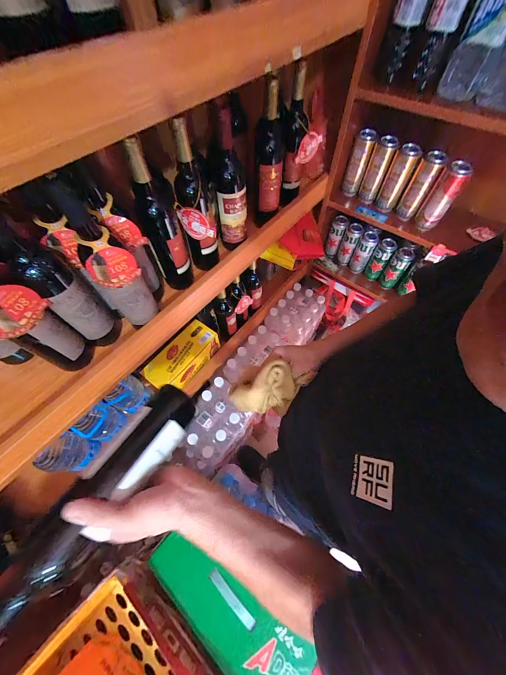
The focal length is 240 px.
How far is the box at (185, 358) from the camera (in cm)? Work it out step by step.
Opposite edges: (153, 387), (213, 330)
True size ≈ 27.2 cm
Apparent size = sqrt((213 - 153)^2 + (387 - 330)^2) = 83 px
Distance from the camera = focal length * true size / apparent size = 240 * 27.2 / 83 = 78.7 cm
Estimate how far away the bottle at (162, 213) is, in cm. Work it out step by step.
Opposite edges: (124, 140), (187, 288)
True size ≈ 33.2 cm
Apparent size = sqrt((187 - 124)^2 + (288 - 140)^2) = 161 px
Distance from the camera = focal length * true size / apparent size = 240 * 33.2 / 161 = 49.5 cm
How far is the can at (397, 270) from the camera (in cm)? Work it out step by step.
Opposite edges: (410, 246), (383, 289)
True size ≈ 19.2 cm
Apparent size = sqrt((410 - 383)^2 + (289 - 246)^2) = 51 px
Distance from the camera = focal length * true size / apparent size = 240 * 19.2 / 51 = 90.4 cm
